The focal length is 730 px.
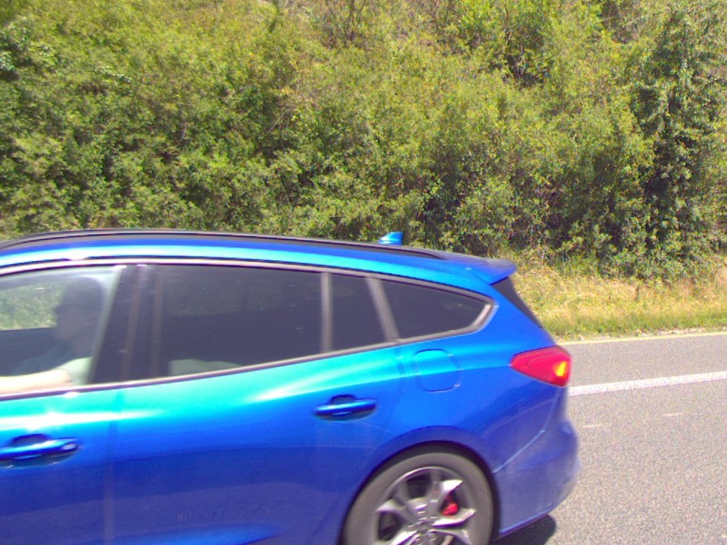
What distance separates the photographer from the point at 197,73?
44.0ft

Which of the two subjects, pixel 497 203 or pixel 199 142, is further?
pixel 497 203

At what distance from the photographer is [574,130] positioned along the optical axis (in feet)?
46.7

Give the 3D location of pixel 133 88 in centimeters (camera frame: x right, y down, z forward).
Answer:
(-358, -283, 1234)

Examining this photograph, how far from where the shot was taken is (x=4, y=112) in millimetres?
11416

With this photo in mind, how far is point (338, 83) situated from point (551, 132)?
171 inches

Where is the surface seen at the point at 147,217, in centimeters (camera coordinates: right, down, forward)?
(-329, -85, 1210)

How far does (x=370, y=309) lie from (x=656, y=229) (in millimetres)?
13315

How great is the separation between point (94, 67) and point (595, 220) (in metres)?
9.67

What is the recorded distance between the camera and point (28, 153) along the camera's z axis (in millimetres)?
11553

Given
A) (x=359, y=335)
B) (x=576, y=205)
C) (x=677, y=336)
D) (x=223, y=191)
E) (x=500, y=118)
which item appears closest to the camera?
(x=677, y=336)

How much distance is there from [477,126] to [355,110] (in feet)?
7.52

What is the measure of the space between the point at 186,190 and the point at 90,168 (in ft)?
4.58

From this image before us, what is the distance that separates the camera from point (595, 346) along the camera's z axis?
3.29 meters

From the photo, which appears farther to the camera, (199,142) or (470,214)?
(470,214)

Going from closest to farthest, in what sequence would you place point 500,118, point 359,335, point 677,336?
1. point 677,336
2. point 359,335
3. point 500,118

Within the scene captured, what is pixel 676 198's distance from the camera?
15401mm

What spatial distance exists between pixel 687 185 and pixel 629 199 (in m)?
1.81

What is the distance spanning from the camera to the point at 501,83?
14159 millimetres

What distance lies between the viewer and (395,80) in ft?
46.1

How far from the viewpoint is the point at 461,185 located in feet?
43.6

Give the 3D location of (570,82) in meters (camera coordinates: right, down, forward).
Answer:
(4.47, -3.97, 15.26)

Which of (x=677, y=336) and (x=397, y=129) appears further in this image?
(x=397, y=129)
